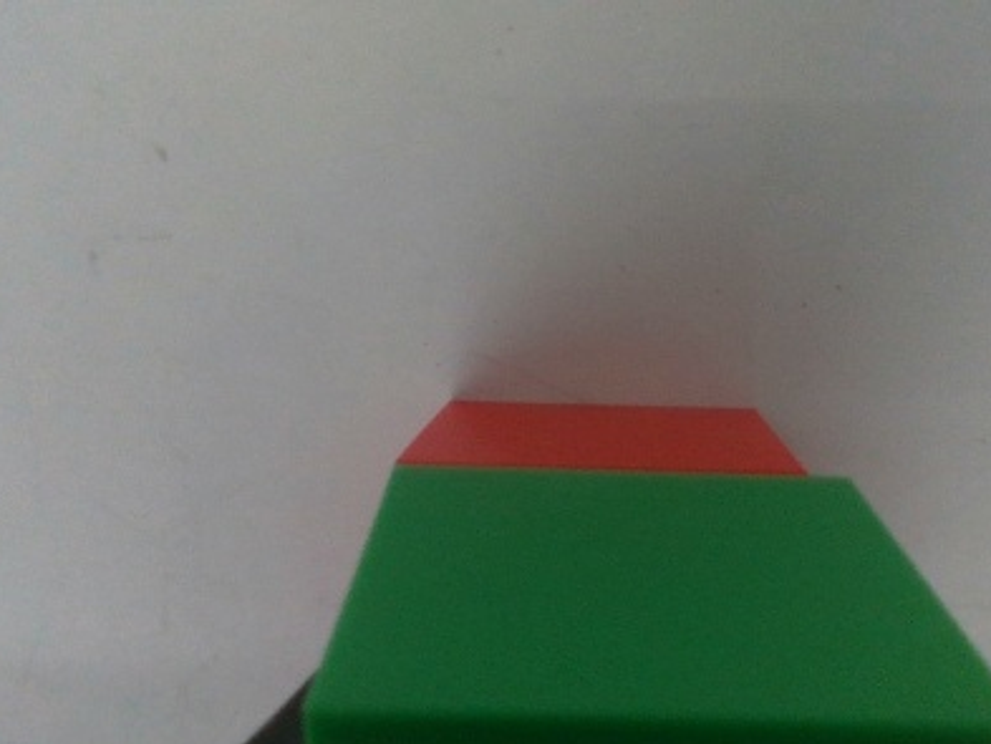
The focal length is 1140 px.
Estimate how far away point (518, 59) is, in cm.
16.1
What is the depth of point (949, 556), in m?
0.176
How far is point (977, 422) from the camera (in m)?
0.171
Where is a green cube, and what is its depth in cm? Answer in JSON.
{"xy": [659, 662], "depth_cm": 9.9}
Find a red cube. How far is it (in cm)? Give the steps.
Location: (603, 440)
Opposite edges: (423, 432), (783, 442)
Size in the image = √((783 - 423)² + (442 - 432)²) = 360 px
Actual size ≈ 5.1 cm
Depth = focal length · actual size / size in the image = 1140 · 5.1 / 360 = 16.1 cm
